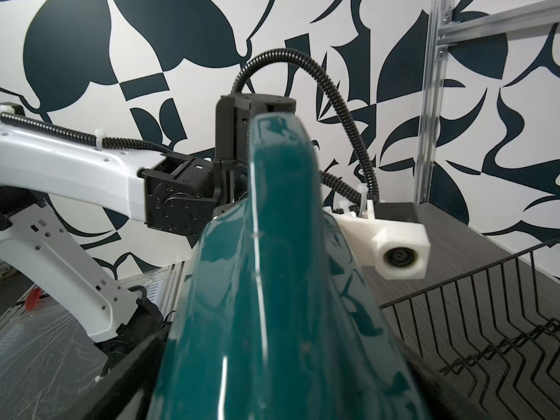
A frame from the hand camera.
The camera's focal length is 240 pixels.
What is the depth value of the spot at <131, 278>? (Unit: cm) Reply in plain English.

It's roughly 68.7 cm from the lens.

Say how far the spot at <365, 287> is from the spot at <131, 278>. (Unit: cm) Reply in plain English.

I get 78.9 cm.

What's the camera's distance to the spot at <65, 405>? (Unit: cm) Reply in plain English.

Its depth is about 41.8 cm.

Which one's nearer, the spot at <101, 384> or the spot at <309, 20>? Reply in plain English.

Pretty sure it's the spot at <101, 384>.

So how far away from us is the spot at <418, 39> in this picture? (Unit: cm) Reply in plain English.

Maybe 58.5 cm.

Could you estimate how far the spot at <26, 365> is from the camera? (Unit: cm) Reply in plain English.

Close to 50.0 cm.

